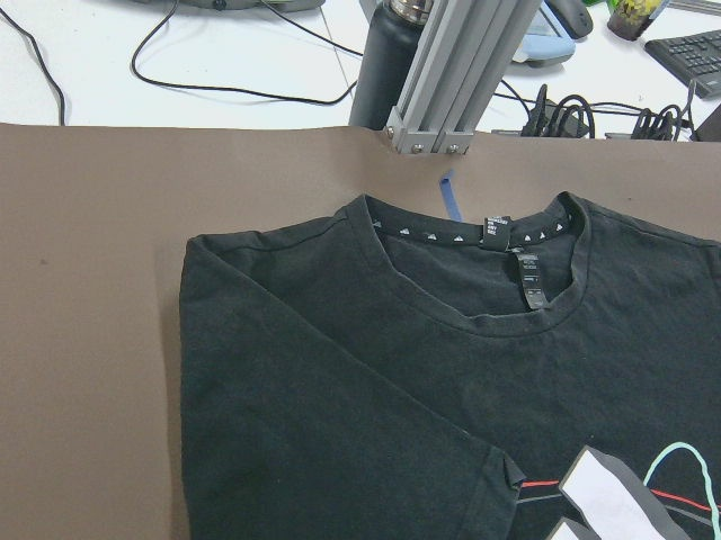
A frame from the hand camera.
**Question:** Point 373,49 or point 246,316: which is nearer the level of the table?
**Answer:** point 246,316

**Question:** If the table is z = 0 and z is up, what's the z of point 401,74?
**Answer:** 1.8 inches

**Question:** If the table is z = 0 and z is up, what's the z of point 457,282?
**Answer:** 0.0 inches

